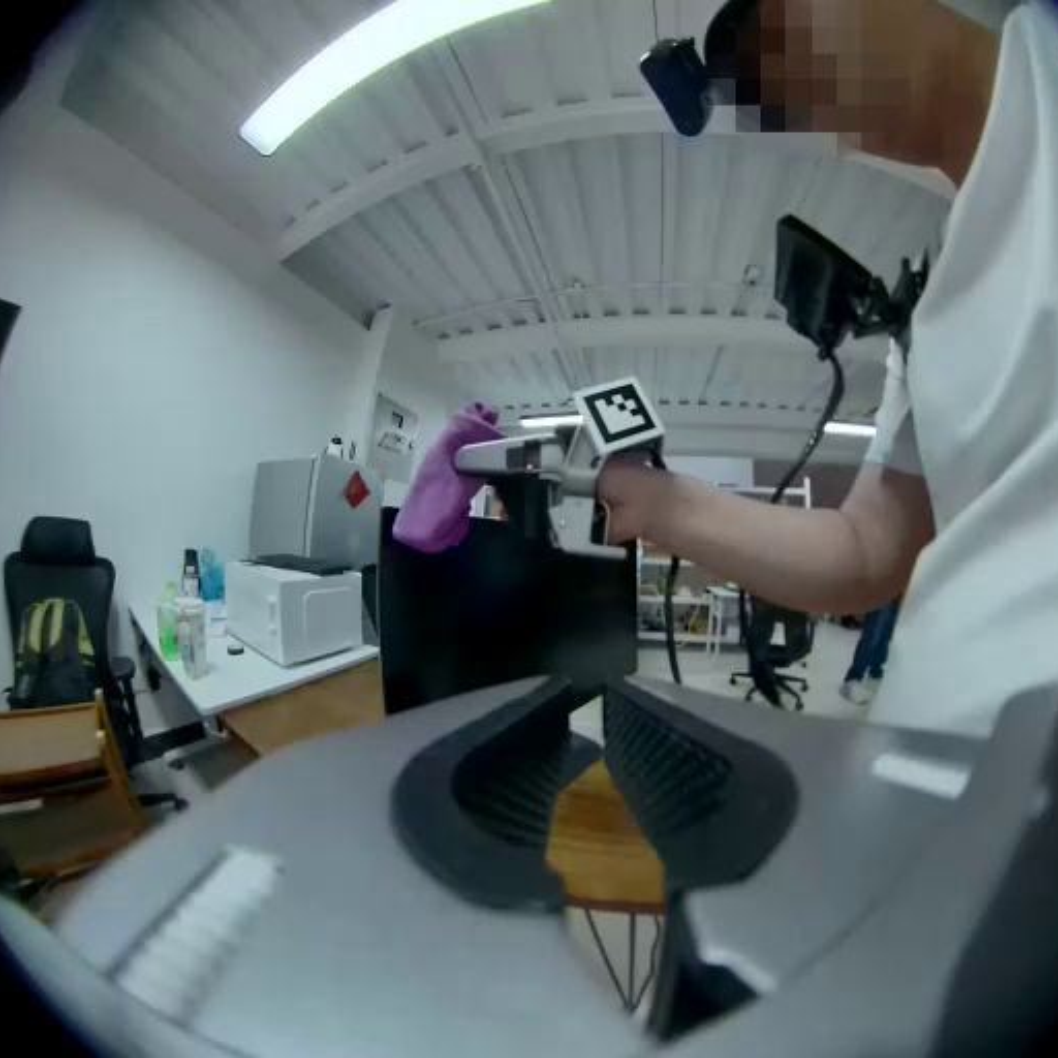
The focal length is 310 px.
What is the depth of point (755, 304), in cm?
160.6
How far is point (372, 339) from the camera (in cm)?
179.9
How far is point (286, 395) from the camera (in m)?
1.327
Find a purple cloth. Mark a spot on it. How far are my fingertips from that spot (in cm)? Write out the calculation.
Where the fingertips would meet: pixel (587, 669), depth ~ 11.0 cm
Purple cloth: pixel (430, 523), depth ~ 25.2 cm
Forward = object depth - fingertip depth = 25.2 - 11.0 = 14.2 cm
Right of the fingertips ~ -12.3 cm
Down from the fingertips ~ -5.5 cm
Distance = sqrt(forward**2 + right**2 + down**2) = sqrt(14.2**2 + (-12.3)**2 + (-5.5)**2) = 19.6 cm
